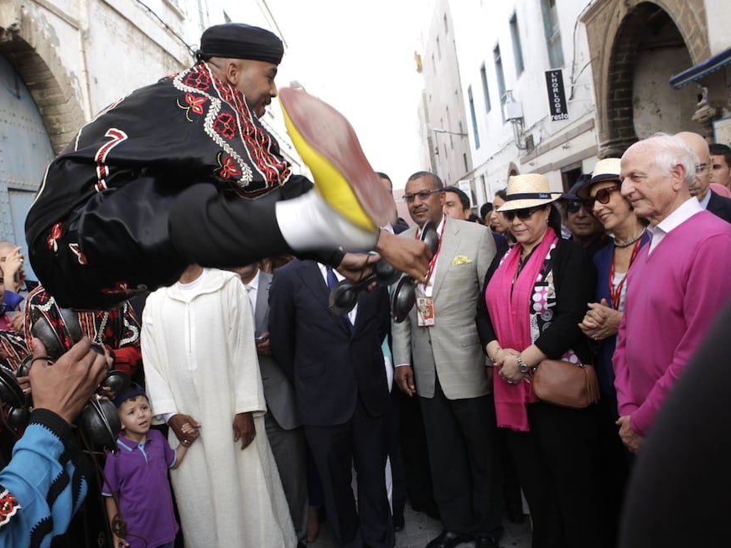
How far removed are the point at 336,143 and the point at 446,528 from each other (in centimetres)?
370

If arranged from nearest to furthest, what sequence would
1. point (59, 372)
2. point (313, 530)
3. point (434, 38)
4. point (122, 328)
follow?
point (59, 372), point (122, 328), point (313, 530), point (434, 38)

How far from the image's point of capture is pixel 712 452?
1.76 feet

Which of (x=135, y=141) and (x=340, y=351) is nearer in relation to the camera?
(x=135, y=141)

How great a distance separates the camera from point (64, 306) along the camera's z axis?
1757 mm

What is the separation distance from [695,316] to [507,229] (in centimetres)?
241

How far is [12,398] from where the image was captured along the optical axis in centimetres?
211

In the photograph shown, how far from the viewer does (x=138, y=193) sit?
1.53 m

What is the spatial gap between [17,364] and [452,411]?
2743 millimetres

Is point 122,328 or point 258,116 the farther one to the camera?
point 122,328

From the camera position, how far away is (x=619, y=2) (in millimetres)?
10568

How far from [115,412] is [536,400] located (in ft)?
8.06

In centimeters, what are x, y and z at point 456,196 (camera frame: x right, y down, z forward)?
(97, -83, 688)

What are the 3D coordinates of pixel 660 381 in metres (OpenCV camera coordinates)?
(1.20, 0.44, 2.69)

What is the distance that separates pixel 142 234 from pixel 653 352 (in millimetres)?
2294

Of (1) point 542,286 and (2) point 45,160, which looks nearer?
(1) point 542,286

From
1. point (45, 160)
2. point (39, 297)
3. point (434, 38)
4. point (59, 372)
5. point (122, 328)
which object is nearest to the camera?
point (59, 372)

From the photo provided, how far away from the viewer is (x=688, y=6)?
8510 mm

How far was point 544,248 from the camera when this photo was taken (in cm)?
383

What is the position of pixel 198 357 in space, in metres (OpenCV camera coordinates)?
(-1.05, 0.52, 3.89)

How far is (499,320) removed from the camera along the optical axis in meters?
3.94

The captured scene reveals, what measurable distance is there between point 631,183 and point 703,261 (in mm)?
561

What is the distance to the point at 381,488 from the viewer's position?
13.8 ft
